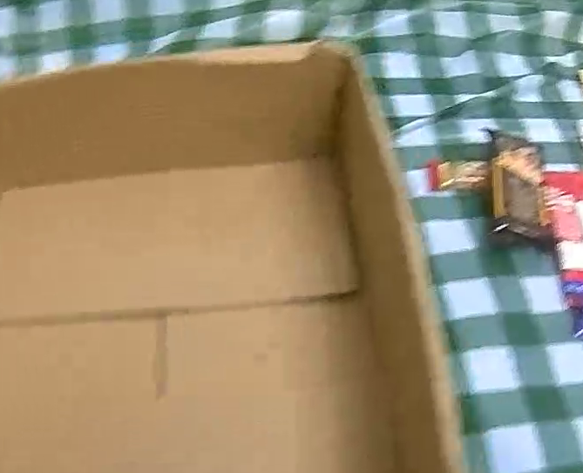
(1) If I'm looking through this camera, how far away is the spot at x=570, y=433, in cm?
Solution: 36.8
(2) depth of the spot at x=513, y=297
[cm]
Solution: 44.4
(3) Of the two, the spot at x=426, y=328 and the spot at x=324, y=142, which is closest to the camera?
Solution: spot at x=426, y=328
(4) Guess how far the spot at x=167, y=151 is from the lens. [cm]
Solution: 48.2
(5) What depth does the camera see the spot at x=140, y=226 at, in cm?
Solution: 45.9
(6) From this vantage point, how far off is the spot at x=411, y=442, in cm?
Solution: 30.5
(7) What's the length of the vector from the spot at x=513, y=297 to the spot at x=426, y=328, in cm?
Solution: 19.2
